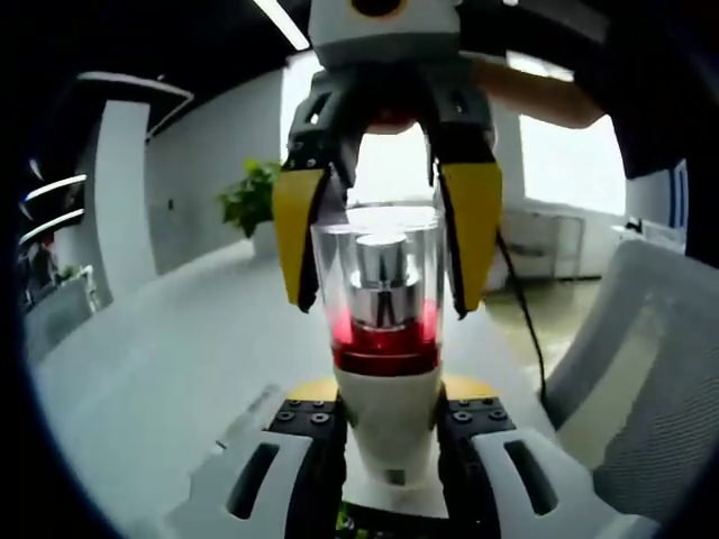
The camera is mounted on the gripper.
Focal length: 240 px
(1) depth from camera for the potted plant at x=249, y=202
Reply in plain English.
Solution: Maybe 692 mm.
(2) Give me the range from the camera to the surface at x=555, y=328. Reply in plain English.
Solution: Approximately 1351 mm.
(3) Is the surface at x=428, y=372 less than 30 mm away from where the picture was taken? Answer yes or no.
Solution: No.
(4) which one is more distant the surface at x=187, y=250 or the surface at x=326, y=131
Reply in plain English.
Solution: The surface at x=187, y=250.
(5) I'd like the distance from the camera to the surface at x=448, y=405. Reply in plain English.
Solution: The camera is 77 mm from the surface at x=448, y=405.
(6) distance from camera to the surface at x=570, y=258? Reply in plain English.
Solution: It's roughly 1890 mm from the lens.
(7) How far does the surface at x=316, y=416 lie from the point of view of this shot? Reply in plain English.
Solution: I'd estimate 70 mm.
